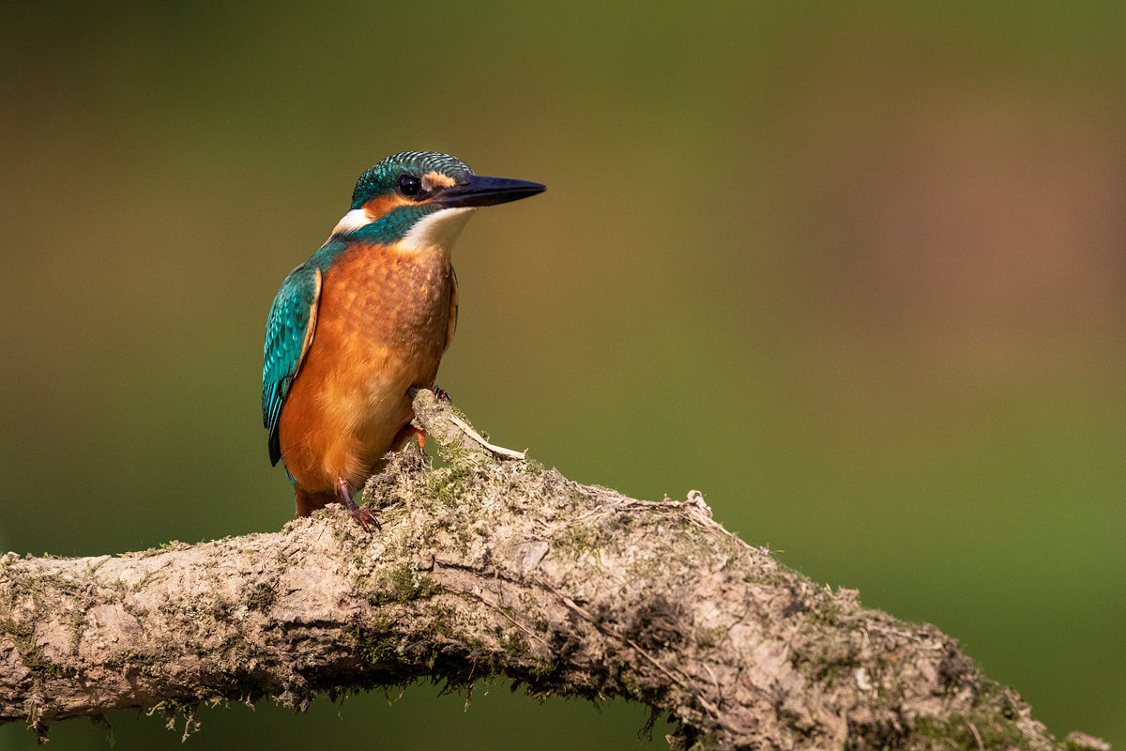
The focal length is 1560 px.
- the spot at (405, 353) z-depth (millimeters): 480
- the bird distance from lens (millimeters): 478
- the bird seen at (367, 323) to the spot at (356, 346) straight line (millimeters): 8
- distance camera to the spot at (356, 346) (millimeters): 479
- the spot at (254, 645) camera range (millimeters): 416
- depth of the spot at (775, 593) (millimeters): 371
